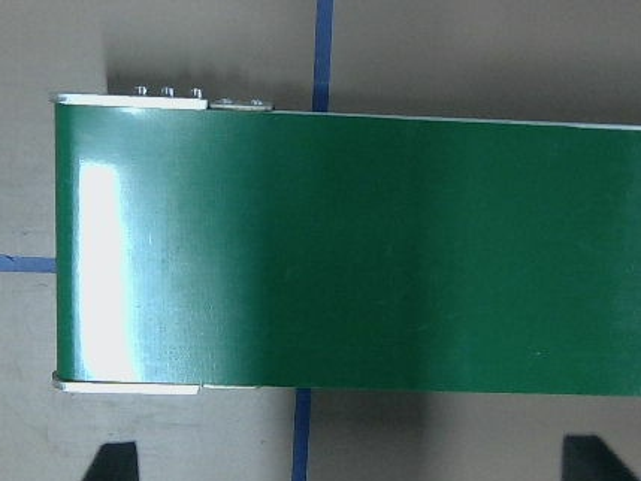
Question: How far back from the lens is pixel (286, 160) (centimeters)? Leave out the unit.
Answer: 35.9

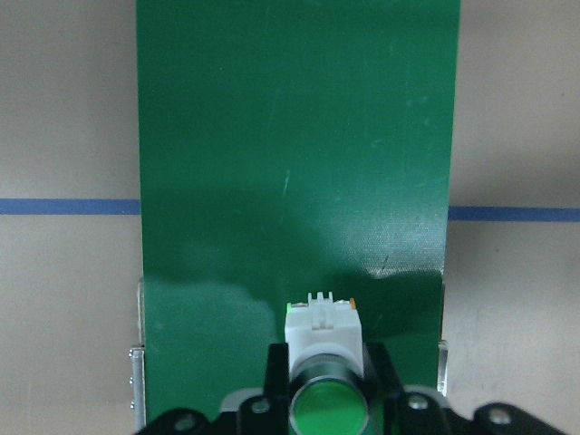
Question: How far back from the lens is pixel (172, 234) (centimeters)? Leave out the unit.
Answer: 20.0

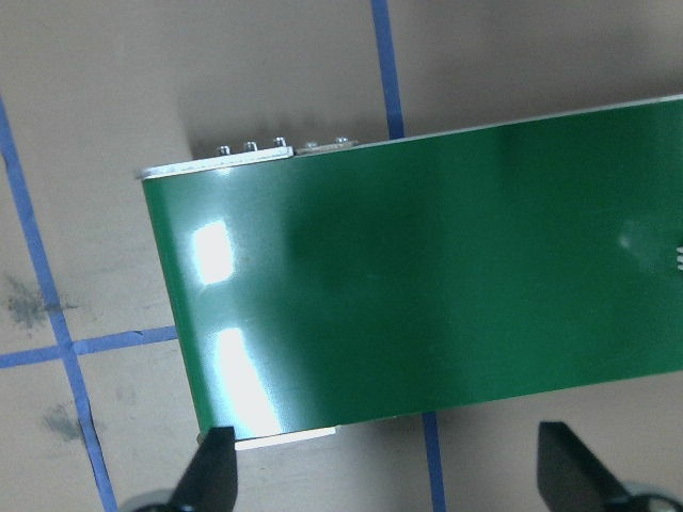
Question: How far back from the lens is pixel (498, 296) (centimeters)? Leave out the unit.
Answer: 26.6

